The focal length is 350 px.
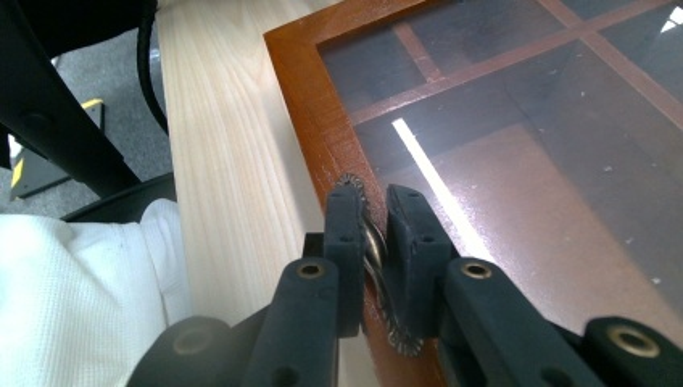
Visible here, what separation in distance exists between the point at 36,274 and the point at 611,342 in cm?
31.1

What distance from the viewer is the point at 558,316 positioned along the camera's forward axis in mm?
132

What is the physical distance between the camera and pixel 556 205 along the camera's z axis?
0.164 meters

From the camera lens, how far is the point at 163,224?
0.987 feet

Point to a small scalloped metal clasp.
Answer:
(372, 242)

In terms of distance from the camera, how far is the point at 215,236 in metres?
0.198

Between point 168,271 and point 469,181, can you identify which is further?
point 168,271

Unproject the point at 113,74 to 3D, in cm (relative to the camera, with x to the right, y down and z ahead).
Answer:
(-95.2, -49.5, 145.5)

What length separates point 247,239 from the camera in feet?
0.635

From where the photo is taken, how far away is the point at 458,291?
0.220 feet

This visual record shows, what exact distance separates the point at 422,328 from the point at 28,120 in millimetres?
424

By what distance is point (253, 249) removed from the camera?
190 mm

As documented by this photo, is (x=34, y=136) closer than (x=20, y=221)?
No

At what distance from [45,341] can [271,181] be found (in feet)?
0.556

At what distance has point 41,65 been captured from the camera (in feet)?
1.005

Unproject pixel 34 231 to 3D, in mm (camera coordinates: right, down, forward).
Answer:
(-232, 29, 263)

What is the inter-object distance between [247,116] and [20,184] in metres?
1.470

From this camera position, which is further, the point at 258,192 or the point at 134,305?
the point at 134,305
